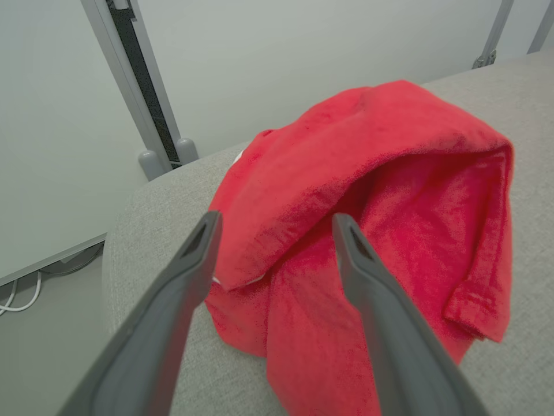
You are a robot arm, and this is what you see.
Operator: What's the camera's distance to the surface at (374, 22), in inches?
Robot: Relative to the camera, the surface at (374, 22) sits at a depth of 25.6 inches.
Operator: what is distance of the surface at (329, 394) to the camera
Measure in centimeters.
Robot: The depth of the surface at (329, 394) is 13.2 centimeters.
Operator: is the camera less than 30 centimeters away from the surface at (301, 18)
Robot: no
